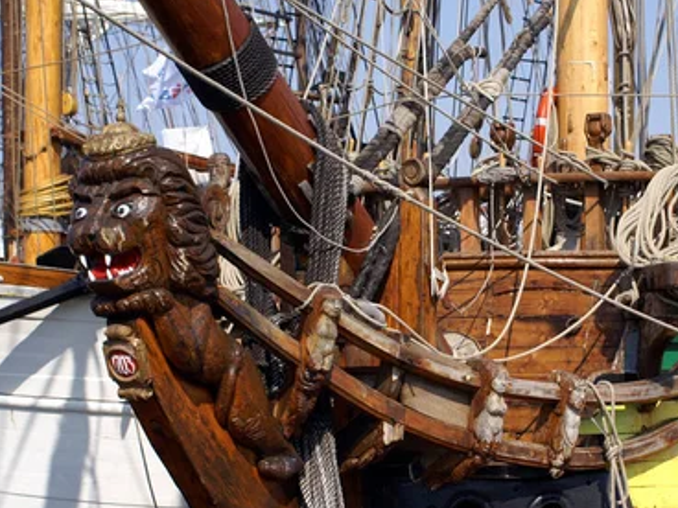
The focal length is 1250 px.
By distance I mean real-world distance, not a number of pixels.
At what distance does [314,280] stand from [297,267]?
3.33 ft

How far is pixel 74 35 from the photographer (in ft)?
40.0

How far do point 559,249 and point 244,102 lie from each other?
2.31 m

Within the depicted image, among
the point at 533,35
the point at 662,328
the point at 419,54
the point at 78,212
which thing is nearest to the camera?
the point at 78,212

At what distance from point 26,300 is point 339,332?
401cm

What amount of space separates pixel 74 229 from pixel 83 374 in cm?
529

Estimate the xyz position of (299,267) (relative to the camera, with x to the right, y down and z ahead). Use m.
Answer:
(-0.19, 0.07, 6.17)

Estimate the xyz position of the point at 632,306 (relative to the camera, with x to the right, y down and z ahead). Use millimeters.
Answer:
(1320, 235, 5571)

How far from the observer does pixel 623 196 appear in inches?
239

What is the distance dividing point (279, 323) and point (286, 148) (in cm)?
71

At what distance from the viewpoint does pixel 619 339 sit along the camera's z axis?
575cm

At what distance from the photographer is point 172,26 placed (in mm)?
4692

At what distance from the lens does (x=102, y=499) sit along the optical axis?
9.41m

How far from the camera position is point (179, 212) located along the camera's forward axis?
4247mm

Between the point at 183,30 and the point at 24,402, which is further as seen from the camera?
the point at 24,402

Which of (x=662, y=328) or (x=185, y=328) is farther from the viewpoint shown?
(x=662, y=328)

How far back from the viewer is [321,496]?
487cm

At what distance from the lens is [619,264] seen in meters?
5.74

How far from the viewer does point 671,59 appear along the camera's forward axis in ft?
27.0

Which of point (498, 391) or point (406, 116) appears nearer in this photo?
point (498, 391)

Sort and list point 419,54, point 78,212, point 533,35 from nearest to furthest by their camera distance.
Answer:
point 78,212 → point 533,35 → point 419,54

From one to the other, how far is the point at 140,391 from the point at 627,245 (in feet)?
7.83

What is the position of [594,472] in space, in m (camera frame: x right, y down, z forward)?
(1.10, 0.94, 5.32)
